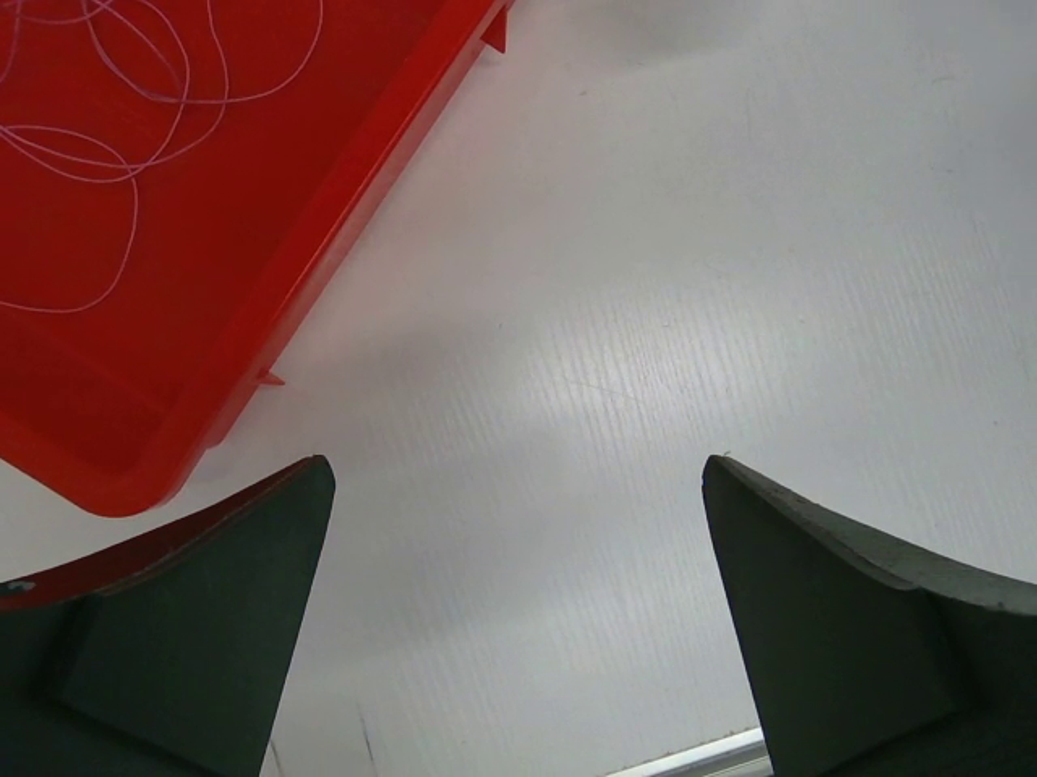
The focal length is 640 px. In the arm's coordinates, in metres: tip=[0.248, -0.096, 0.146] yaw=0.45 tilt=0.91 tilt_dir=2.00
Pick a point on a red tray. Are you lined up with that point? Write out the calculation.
Red tray: pixel (117, 392)
Spot straight below the gripper: (489, 451)
Error right in the image ~ -0.161 m
Error up in the image ~ 0.026 m
Image right, in the arm's axes = (cos(yaw), sin(yaw)) = (cos(0.45), sin(0.45)) = (0.900, 0.435)
Image up, in the arm's axes = (-sin(yaw), cos(yaw)) = (-0.435, 0.900)
Move = error right * image right + error up * image up = -0.161 * (0.900, 0.435) + 0.026 * (-0.435, 0.900) = (-0.156, -0.047) m
Goal = tip + move = (0.248, -0.096) + (-0.156, -0.047) = (0.092, -0.143) m
Length of the move = sqrt((-0.156)**2 + (-0.047)**2) = 0.163 m
Lined up (within 0.02 m)? 0.163 >= 0.02, so no
